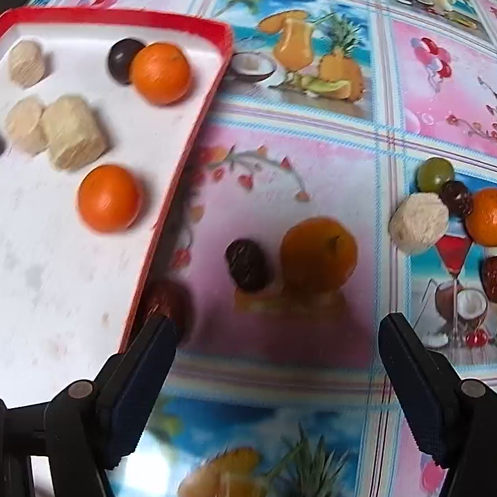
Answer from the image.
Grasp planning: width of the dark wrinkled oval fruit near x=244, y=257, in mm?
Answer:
18
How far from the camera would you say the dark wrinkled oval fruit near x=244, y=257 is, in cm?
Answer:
16.2
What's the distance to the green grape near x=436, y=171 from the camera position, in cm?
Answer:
19.0
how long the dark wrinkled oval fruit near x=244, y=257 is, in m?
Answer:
0.026
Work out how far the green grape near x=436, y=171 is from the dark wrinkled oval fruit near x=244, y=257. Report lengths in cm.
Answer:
12.3
